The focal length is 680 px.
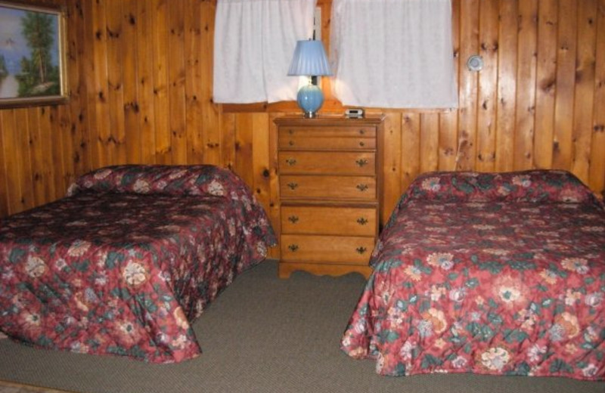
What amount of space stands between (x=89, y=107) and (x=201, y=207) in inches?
58.3

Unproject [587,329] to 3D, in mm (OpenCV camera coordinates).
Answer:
(1069, 497, 2549)

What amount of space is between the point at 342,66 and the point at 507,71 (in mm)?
979

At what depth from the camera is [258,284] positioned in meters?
4.01

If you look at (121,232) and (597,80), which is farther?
(597,80)

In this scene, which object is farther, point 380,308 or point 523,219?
point 523,219

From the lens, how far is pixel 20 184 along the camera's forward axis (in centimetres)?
430

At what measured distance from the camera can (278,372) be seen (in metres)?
2.85

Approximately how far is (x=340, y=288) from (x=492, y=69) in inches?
62.2

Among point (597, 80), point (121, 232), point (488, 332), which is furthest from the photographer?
point (597, 80)

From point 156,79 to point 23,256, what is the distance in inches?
74.9

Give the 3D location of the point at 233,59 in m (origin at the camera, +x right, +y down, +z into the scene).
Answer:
(-0.44, -0.88, 4.38)

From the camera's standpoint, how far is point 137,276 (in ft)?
9.43

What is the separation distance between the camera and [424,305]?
264cm

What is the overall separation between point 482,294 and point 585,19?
211cm

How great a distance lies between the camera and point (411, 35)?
4090 millimetres

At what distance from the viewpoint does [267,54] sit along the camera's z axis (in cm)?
430

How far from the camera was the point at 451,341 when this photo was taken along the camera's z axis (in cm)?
266

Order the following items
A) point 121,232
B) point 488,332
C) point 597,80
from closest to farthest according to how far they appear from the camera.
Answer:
point 488,332 < point 121,232 < point 597,80

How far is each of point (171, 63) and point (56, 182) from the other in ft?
3.71

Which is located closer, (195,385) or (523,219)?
(195,385)

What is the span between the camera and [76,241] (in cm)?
301

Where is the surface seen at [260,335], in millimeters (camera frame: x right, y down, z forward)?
(-200, 662, 3246)
